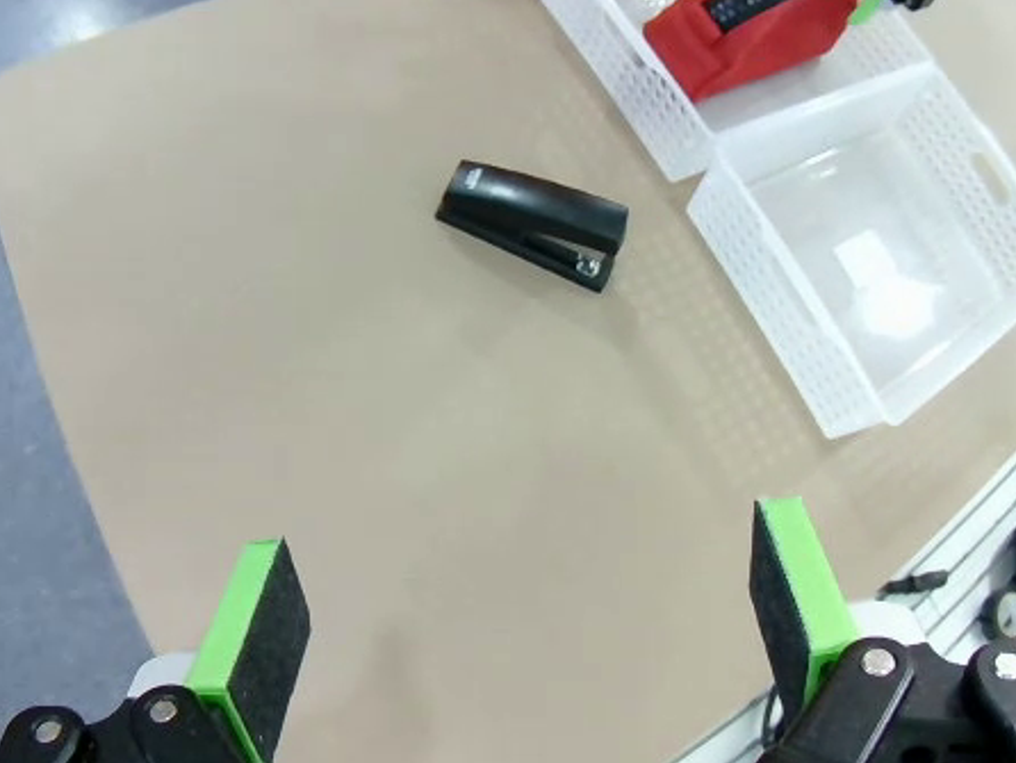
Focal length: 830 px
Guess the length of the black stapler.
10.9 centimetres
